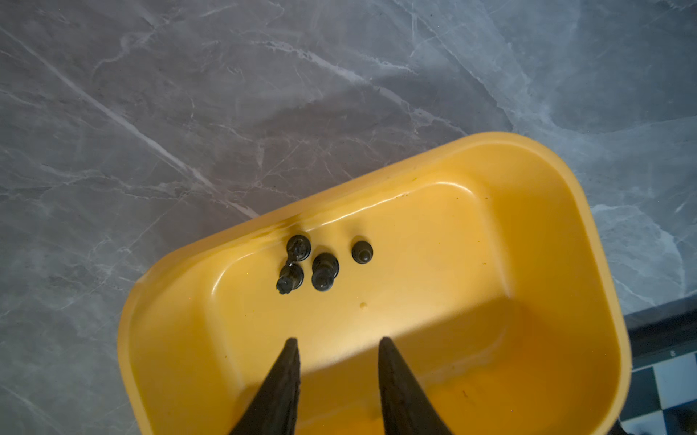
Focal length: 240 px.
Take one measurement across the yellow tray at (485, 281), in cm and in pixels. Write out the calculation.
Physical size ≈ 23.6 cm
Opposite edges: (135, 284), (612, 284)
Size in pixels = 612 − 135 = 477 px
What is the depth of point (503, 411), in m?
0.151
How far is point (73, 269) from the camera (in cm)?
18.4
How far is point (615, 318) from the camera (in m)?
0.123
